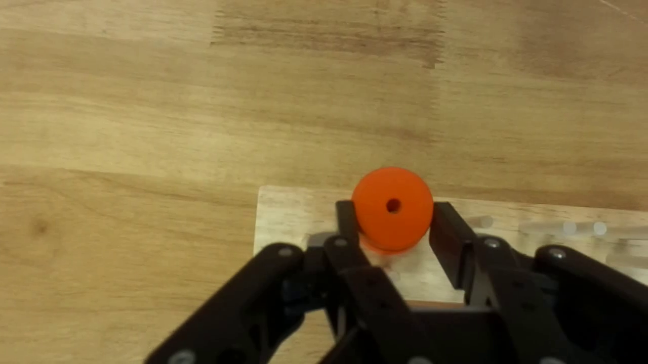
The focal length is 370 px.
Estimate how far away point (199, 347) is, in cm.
8.1
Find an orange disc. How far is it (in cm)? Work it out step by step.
Position in the image: (392, 195)
Edge pixels: (385, 167), (403, 250)
Size in pixels = √((403 − 385)² + (250 − 167)²) = 85 px
Actual size ≈ 3.7 cm
Distance from the camera = focal length × actual size ÷ size in pixels = 370 × 3.7 ÷ 85 = 16.1 cm
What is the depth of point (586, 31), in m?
0.228
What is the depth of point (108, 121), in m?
0.203
